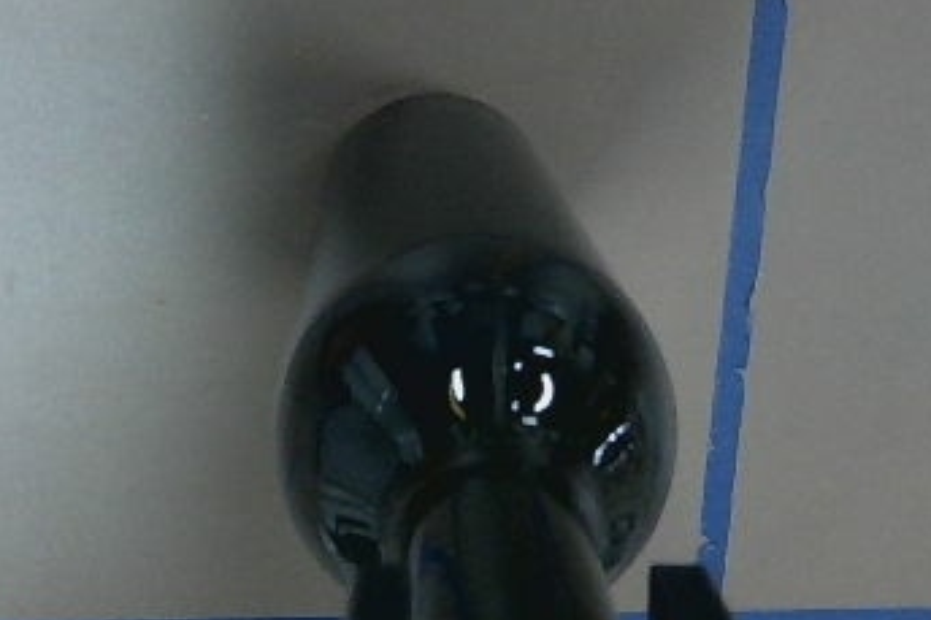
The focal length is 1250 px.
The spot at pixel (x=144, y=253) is 0 centimetres above the table.
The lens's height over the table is 35 centimetres.
